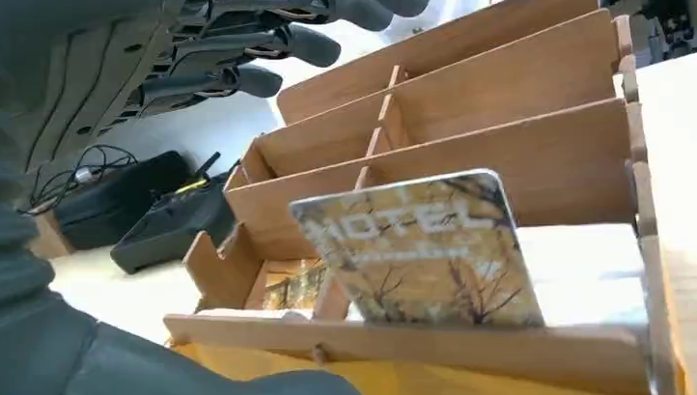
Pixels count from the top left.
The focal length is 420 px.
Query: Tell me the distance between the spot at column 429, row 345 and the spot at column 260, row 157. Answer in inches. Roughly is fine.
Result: 7 inches
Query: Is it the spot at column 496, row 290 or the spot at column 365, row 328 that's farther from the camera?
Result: the spot at column 365, row 328
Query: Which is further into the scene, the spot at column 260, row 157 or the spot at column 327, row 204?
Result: the spot at column 260, row 157
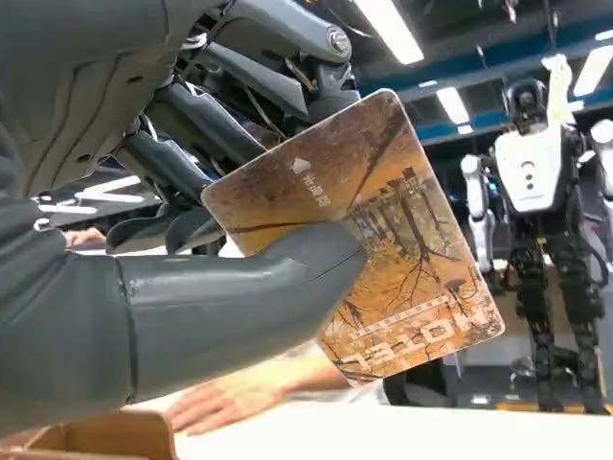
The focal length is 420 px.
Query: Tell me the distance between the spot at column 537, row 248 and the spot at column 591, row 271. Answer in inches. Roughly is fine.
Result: 9 inches
